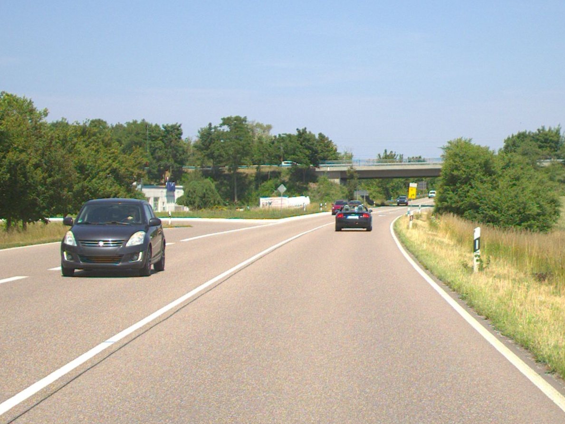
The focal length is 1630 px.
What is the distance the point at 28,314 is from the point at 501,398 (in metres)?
9.83

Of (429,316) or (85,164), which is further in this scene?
(85,164)

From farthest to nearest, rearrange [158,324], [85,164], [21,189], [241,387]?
[85,164]
[21,189]
[158,324]
[241,387]

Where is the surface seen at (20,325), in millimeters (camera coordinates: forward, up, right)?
(19062, -1310, -3042)

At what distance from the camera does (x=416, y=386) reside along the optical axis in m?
13.1

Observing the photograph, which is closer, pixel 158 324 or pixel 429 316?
pixel 158 324

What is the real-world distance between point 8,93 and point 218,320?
1604 inches

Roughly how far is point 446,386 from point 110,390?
269 centimetres

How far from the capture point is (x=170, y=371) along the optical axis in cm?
1414

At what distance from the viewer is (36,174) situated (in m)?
68.4

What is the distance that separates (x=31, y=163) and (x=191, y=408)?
56913mm

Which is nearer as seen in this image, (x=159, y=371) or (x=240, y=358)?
(x=159, y=371)

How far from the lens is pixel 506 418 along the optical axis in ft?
36.9

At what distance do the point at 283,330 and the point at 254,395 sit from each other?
20.3ft

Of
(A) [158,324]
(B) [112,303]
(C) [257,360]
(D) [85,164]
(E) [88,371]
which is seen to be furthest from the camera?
(D) [85,164]

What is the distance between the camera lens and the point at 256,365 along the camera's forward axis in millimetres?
14623

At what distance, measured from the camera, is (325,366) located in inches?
576

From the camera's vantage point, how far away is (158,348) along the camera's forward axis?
16270 mm

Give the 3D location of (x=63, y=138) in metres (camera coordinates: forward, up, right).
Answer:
(78.92, 3.54, -10.53)

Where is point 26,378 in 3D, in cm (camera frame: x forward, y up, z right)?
(1364, -138, -213)

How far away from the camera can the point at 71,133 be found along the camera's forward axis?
79.0m

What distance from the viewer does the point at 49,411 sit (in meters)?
11.5

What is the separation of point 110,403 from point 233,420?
51.2 inches
